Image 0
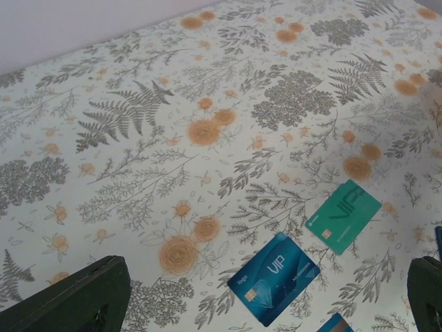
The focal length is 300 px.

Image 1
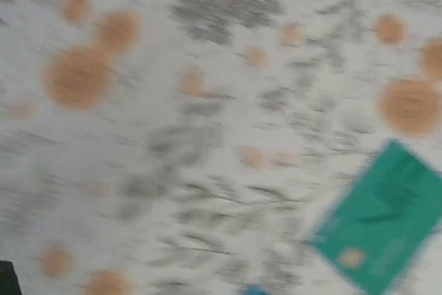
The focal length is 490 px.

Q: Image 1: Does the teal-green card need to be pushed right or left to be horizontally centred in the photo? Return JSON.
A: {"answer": "left"}
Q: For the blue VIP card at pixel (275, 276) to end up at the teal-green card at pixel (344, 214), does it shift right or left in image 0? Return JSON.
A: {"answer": "right"}
